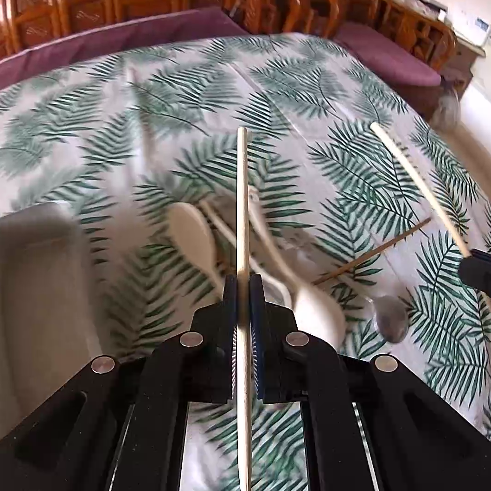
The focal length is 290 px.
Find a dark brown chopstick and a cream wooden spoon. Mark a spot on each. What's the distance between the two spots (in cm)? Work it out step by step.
Dark brown chopstick: pixel (374, 251), depth ≈ 26.4 cm
Cream wooden spoon: pixel (193, 231), depth ≈ 24.4 cm
Offset across the image ≈ 17.6 cm
Depth offset = 26.4 − 24.4 = 2.0 cm
Straight-line distance = √(offset across the image² + depth offset²) = √(17.6² + 2.0²) = 17.7 cm
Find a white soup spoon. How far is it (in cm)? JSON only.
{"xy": [317, 309], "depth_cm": 20.6}
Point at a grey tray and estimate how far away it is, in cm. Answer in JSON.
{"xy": [11, 259], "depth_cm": 20.8}
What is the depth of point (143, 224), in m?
0.257
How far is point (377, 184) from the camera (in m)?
0.326
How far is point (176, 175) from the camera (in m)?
0.295
